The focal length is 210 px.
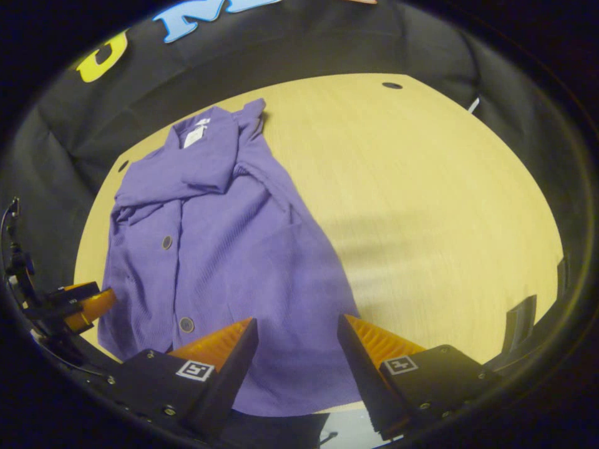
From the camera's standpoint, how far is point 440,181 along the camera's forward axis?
0.631 ft

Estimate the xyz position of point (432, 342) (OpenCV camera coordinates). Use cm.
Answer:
(11.5, 10.7, 11.7)

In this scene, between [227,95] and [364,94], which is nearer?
[364,94]

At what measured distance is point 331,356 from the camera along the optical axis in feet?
0.419

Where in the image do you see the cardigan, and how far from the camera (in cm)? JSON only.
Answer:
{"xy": [217, 249], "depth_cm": 19.2}

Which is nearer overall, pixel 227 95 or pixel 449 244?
pixel 449 244

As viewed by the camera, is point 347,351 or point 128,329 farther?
point 128,329

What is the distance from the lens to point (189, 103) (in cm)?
46.8

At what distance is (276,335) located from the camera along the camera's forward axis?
139 millimetres

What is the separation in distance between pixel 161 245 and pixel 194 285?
86mm

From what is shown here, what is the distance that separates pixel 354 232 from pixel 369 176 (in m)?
0.079

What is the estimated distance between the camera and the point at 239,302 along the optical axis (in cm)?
16.3

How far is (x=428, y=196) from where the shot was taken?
18.6 cm

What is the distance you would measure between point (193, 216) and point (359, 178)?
20.0cm

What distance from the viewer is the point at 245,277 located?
0.175 meters

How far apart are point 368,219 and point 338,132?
170 millimetres

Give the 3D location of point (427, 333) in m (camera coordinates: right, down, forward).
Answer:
(0.109, 0.098, 0.123)

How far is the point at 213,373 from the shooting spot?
0.057 m
